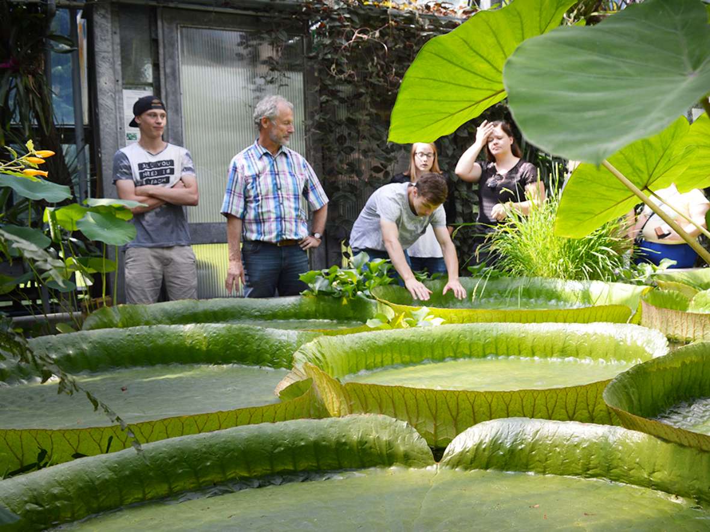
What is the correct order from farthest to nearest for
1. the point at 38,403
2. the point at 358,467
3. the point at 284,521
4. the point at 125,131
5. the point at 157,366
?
1. the point at 125,131
2. the point at 157,366
3. the point at 38,403
4. the point at 358,467
5. the point at 284,521

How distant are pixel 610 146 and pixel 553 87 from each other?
8 centimetres

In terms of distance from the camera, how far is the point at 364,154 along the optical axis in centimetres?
521

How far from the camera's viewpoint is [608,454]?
82cm

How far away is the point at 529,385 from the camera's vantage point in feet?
4.96

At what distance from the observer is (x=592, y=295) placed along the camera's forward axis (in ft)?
8.22

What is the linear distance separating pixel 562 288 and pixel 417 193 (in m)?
0.79

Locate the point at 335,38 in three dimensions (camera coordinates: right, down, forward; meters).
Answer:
(-0.14, -1.57, 4.99)

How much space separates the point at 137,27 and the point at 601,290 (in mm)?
3330

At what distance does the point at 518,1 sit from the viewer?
0.75m

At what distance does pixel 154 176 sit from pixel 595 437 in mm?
2952

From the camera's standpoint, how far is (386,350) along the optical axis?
1.73m

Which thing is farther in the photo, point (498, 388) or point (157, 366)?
point (157, 366)

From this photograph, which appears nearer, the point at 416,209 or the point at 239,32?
the point at 416,209

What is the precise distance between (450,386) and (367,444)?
67 centimetres

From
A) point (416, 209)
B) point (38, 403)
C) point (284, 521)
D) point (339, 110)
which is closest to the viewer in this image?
point (284, 521)

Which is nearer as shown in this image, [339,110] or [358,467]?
[358,467]

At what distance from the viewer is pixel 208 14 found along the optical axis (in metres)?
4.65

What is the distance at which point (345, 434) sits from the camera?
2.92 feet

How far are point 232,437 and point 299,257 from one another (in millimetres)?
2537

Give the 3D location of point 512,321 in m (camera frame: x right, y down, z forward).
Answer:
(0.43, 0.15, 1.99)

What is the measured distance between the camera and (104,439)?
3.28ft

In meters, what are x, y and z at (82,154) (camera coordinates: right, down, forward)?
(-1.68, -0.69, 4.43)
